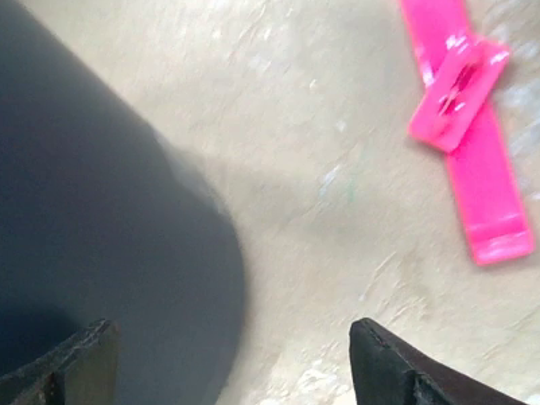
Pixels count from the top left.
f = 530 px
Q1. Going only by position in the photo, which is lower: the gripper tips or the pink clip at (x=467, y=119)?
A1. The gripper tips.

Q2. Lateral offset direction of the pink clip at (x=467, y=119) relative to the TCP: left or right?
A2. Right.

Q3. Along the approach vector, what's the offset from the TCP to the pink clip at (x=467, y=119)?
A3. 123 mm.

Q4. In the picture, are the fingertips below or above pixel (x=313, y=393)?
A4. Above.

